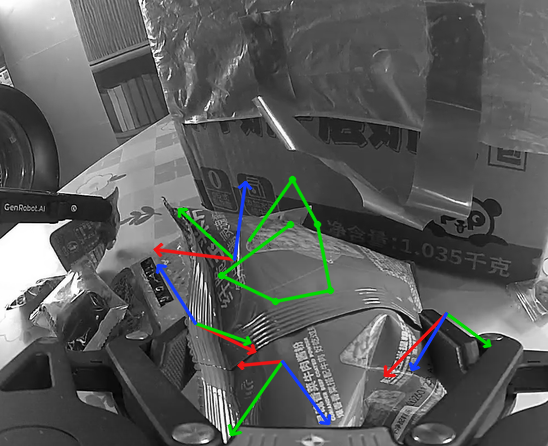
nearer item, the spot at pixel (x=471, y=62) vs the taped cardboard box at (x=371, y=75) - The spot at pixel (x=471, y=62).
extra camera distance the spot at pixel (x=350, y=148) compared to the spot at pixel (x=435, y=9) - 8.4 centimetres.
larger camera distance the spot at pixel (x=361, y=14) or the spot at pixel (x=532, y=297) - The spot at pixel (x=532, y=297).
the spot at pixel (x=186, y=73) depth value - 29.1 centimetres.
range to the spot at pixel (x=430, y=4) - 16.3 centimetres.
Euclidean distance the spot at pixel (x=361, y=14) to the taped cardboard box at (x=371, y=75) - 3.4 centimetres.
